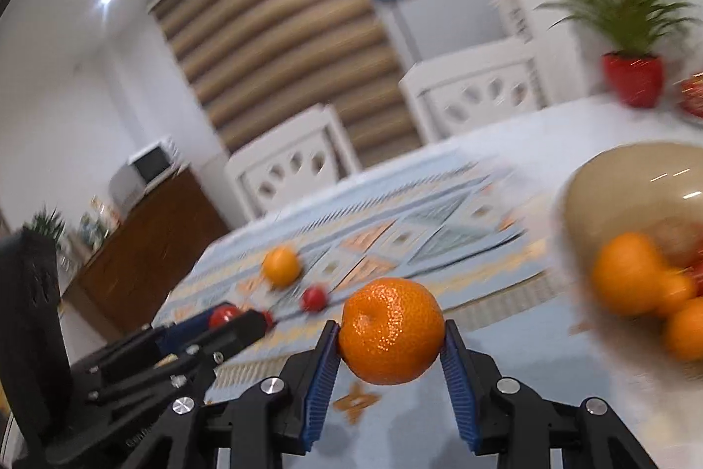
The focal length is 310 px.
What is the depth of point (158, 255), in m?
1.285
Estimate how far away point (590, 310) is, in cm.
19.7
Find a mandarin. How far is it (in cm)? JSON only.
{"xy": [390, 330], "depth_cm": 10.6}
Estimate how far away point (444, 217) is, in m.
0.368
